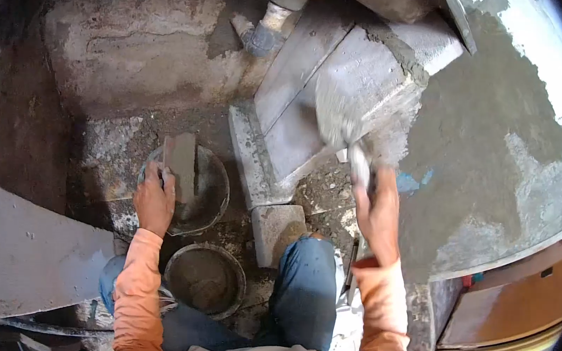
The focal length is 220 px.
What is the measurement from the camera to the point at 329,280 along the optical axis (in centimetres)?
51.6

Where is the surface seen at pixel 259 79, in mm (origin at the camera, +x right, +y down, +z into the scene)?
(-83, -386, 805)

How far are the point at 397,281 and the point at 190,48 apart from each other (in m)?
0.809

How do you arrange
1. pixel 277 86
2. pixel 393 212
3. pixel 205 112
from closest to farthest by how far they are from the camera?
pixel 393 212, pixel 277 86, pixel 205 112

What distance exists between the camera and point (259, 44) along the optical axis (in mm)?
393

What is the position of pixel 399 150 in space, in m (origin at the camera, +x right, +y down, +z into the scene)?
(0.696, -0.143, 1.132)

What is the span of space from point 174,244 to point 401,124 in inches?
50.79

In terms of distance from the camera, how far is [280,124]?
2.394 feet

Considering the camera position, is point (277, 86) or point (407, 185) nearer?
point (277, 86)

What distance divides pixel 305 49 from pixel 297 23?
122 millimetres

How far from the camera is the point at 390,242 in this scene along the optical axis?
1.002 feet

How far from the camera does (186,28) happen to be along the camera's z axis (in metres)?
0.481

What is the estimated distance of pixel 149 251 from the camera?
31.3cm

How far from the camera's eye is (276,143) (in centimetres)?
76.4

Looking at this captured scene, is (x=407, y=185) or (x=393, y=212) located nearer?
(x=393, y=212)

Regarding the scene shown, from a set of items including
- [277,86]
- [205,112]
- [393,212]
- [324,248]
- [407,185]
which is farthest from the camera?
[407,185]

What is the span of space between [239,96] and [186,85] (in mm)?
245

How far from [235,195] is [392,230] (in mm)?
617

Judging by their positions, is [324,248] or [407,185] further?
[407,185]

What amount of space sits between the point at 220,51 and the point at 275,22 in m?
0.337

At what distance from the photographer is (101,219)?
22.00 inches

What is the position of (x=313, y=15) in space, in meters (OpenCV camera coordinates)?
(0.104, -0.469, 0.508)

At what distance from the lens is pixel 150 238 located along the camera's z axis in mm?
322
